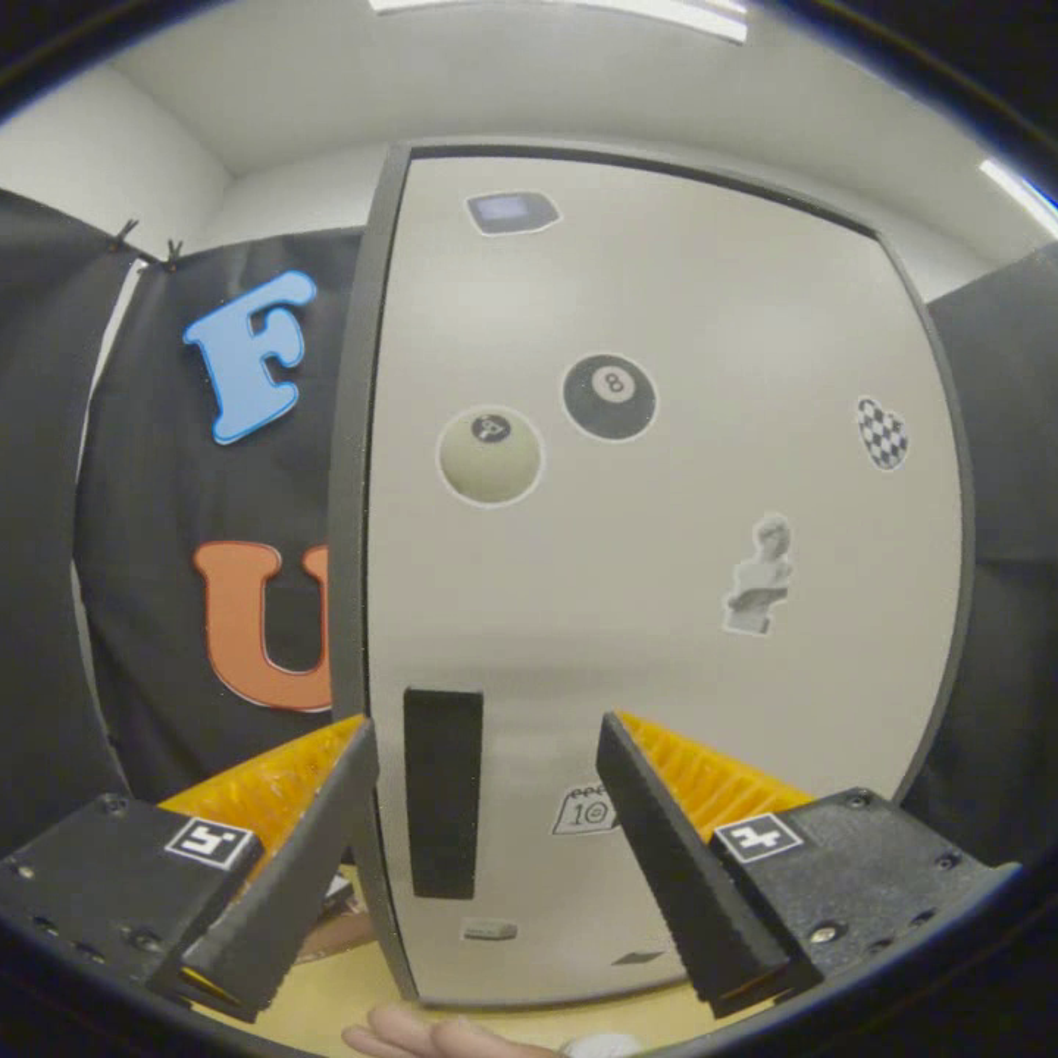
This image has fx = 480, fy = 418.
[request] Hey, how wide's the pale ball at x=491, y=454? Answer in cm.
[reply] 4.2 centimeters
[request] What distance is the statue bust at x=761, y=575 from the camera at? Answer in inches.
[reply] 7.6 inches
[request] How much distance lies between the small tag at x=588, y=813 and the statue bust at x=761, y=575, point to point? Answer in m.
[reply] 0.152 meters
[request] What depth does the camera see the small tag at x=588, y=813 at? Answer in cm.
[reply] 19.2 centimeters
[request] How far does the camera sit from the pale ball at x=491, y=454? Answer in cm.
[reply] 19.1 centimeters
